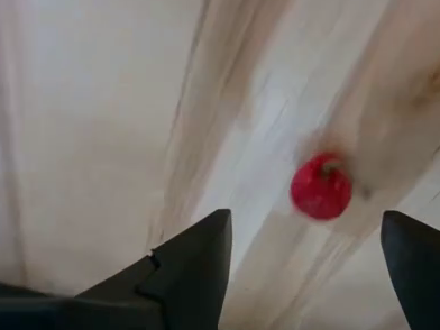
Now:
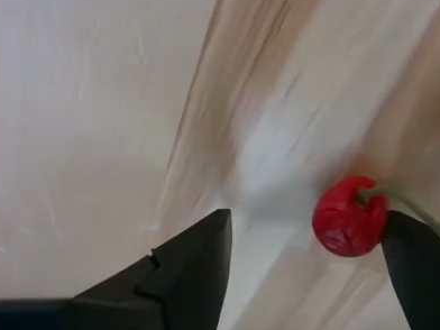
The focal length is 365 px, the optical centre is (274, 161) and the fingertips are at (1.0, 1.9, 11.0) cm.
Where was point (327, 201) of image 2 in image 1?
[300, 176]
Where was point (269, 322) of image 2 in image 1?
[262, 276]
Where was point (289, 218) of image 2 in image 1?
[271, 187]
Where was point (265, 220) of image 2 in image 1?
[252, 188]
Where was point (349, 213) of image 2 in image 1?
[318, 186]
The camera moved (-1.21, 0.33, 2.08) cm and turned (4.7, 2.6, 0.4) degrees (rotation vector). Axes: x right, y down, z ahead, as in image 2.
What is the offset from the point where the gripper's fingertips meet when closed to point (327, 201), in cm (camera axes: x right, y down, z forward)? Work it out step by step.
In image 1: (300, 176)
Lens distortion: small
Without the rotation = (300, 176) rotated by (-4.7, -2.6, -0.4) degrees = (284, 206)
Parallax in x = 284 − 327 = -43 px
Pixels from centre = 284 − 274 = 10 px
Depth = (focal length × move right − pixels from centre × move ahead) ÷ parallax = (365 × (-1.21) − 10 × 2.08) ÷ (-43) = (-441.65 − 20.8) ÷ (-43) = -462.45 ÷ (-43) = 10.8 cm
Right of the camera = (x − centre x) × depth ÷ focal length = (327 − 274) × 10.8 ÷ 365 = 1.6 cm
Down from the camera = (y − centre y) × depth ÷ focal length = (201 − 161) × 10.8 ÷ 365 = 1.2 cm
From the fingertips = (right, down, depth) − fingertips = (1.6, 1.2, 10.8) − (1.0, 1.9, 11.0) = (0.6, -0.7, -0.2) cm
Would the fingertips close on that exact spot? yes
